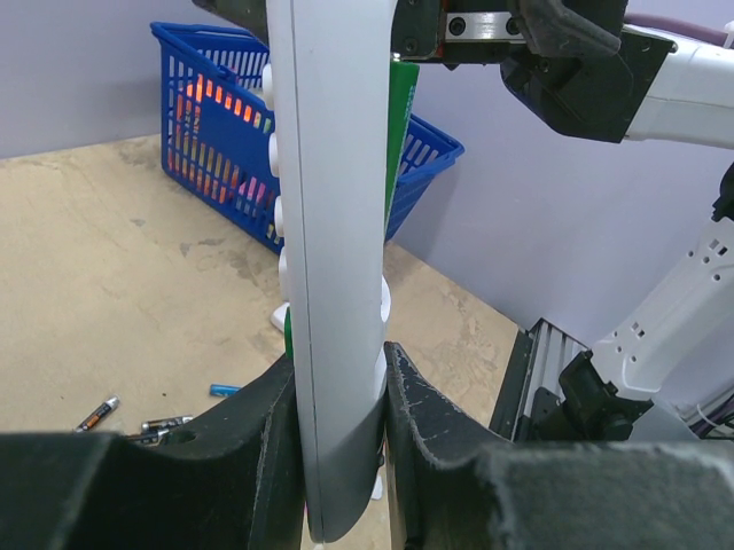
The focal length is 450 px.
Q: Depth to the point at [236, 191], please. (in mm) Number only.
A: 627
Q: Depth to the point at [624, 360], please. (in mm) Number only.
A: 461
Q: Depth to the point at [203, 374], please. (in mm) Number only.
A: 455
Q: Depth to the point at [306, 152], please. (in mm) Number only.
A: 69
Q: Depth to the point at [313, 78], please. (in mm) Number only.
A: 65
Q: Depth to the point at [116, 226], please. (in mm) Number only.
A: 560
